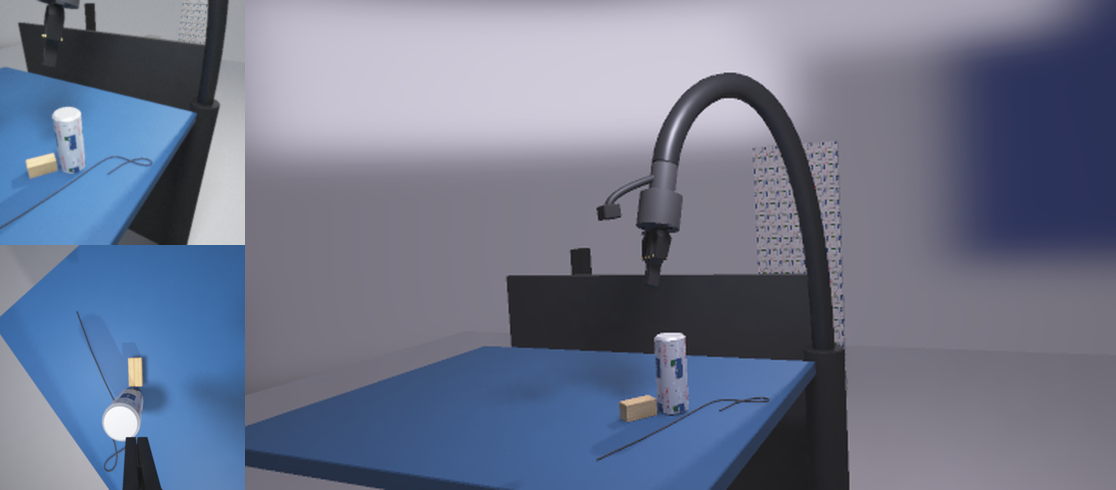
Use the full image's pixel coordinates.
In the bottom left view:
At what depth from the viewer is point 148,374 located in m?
0.332

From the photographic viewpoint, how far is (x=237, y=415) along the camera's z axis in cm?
30.5

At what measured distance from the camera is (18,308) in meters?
0.378

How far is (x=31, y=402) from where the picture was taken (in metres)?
1.418

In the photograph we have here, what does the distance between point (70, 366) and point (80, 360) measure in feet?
0.090

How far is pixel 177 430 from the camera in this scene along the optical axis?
326 mm

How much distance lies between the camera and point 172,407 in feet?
1.070

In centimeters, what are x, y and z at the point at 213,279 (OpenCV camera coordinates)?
(18.4, -17.7, 30.5)

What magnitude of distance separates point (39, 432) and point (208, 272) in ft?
5.345

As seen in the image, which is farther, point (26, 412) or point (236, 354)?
point (26, 412)

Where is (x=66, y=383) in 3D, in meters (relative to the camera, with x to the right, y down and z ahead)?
(-0.130, 0.036, 0.364)

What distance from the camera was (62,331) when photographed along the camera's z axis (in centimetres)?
36.1

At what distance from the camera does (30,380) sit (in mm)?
1413

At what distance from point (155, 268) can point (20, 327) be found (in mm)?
334

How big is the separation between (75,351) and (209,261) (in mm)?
339
